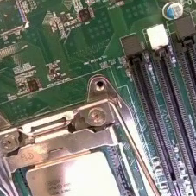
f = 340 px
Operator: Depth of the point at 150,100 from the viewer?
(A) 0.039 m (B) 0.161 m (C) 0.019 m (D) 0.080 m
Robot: B
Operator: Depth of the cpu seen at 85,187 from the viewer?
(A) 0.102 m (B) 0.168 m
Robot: B
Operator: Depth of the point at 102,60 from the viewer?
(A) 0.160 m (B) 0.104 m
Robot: A
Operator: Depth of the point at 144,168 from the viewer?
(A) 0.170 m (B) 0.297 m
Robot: A
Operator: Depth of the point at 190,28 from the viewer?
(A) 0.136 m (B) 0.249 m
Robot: A
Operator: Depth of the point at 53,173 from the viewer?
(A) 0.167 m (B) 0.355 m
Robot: A
